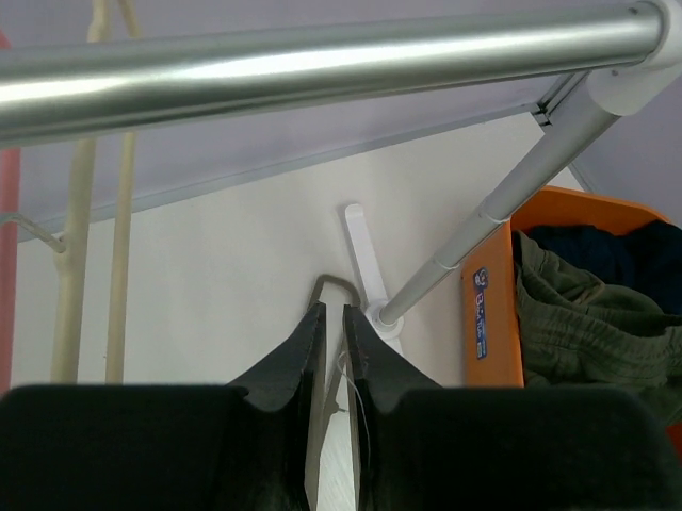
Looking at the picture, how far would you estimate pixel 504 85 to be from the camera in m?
0.754

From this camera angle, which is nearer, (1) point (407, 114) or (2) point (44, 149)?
(2) point (44, 149)

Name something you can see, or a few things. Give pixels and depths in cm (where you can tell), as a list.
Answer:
- rail [321,64]: 10.6 cm
- grey hanger [327,279]
- cream hanger [78,267]

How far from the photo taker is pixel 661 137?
71.0cm

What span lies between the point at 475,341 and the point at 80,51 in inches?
21.01

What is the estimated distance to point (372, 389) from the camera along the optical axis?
0.073 metres

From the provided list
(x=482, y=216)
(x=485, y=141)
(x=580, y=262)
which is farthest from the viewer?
(x=485, y=141)

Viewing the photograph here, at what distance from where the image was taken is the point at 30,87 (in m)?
0.087

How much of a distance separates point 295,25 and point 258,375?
0.461 meters

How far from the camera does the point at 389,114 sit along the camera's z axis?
2.240 feet

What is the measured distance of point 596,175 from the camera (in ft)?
2.738

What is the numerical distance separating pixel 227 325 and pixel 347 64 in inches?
19.23

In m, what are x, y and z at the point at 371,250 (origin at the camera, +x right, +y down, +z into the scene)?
(0.043, -0.013, 0.617)

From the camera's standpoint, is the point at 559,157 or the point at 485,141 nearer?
the point at 559,157

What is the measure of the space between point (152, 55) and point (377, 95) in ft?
0.193

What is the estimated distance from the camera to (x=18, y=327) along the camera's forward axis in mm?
501

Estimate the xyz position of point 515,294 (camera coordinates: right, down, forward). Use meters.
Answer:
(0.191, 0.039, 0.457)

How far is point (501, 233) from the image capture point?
50.7 cm
